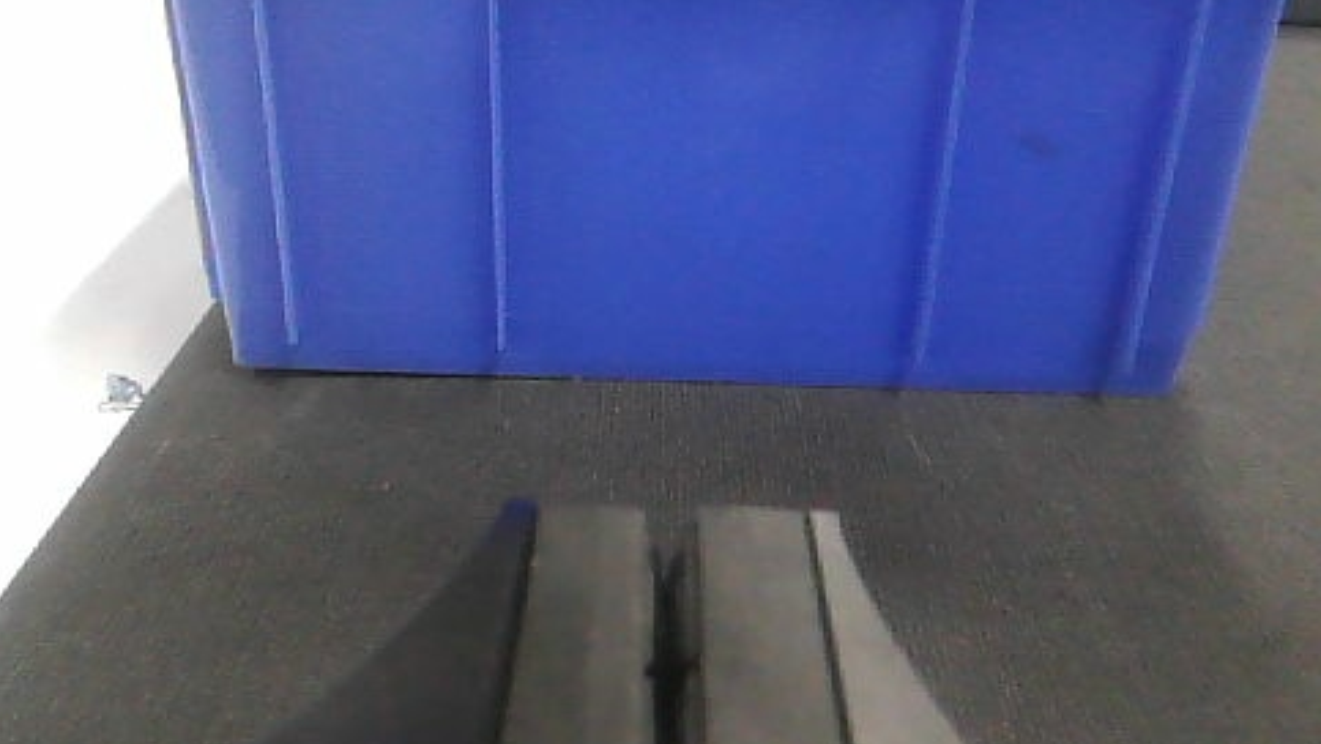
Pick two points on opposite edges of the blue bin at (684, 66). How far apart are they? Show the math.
True size ≈ 32.4 cm
Edge pixels: (169, 51), (1263, 83)
Size in pixels = √((1263 - 169)² + (83 - 51)²) = 1094 px
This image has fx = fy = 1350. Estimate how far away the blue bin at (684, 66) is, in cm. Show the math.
Depth = focal length · true size / size in pixels = 1350 · 32.4 / 1094 = 40.0 cm
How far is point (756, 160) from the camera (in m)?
0.408
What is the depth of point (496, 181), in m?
0.407
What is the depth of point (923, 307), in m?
0.429
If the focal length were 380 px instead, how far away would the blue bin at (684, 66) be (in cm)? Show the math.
Depth = focal length · true size / size in pixels = 380 · 32.4 / 1094 = 11.3 cm
